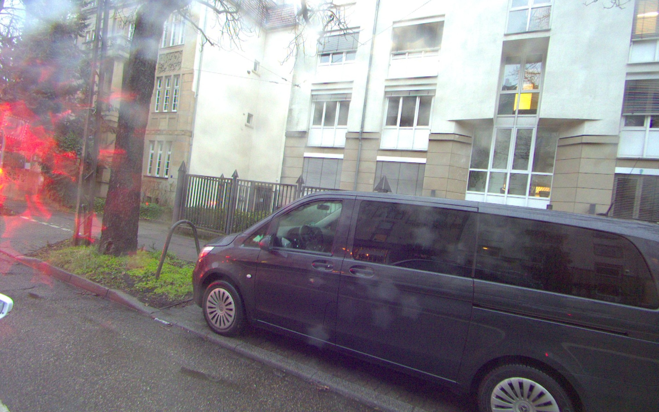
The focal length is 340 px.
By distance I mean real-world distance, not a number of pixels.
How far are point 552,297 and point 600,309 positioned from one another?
0.29 metres

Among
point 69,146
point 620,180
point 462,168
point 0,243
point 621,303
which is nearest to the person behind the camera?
point 621,303

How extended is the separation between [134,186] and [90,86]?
7.44 ft

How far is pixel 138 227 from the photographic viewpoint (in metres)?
6.72

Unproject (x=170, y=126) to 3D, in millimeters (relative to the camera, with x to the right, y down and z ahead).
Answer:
(-9969, -5300, 21080)

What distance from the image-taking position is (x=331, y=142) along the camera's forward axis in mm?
16107

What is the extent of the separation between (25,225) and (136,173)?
243 inches

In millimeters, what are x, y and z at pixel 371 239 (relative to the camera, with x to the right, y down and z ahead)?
(384, 219, 3230)

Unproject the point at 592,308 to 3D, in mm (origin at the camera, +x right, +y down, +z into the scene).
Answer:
(1864, 639, 2411)

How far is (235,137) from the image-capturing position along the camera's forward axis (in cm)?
2400

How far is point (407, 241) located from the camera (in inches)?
122

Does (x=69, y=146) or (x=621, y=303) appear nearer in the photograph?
(x=621, y=303)

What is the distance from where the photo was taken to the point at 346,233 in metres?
3.42

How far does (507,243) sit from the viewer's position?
9.02ft

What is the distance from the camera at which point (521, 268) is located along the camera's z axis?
268cm

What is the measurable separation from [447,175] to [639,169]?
5844 millimetres

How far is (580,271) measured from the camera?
2527 mm

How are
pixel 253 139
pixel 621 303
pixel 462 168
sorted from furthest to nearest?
pixel 253 139 → pixel 462 168 → pixel 621 303

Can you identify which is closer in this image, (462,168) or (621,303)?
(621,303)

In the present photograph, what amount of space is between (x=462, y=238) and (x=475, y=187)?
12406 mm

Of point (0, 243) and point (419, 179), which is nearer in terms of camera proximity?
point (0, 243)

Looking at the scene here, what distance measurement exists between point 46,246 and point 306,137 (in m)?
11.2

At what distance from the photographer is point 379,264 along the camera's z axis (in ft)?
10.5
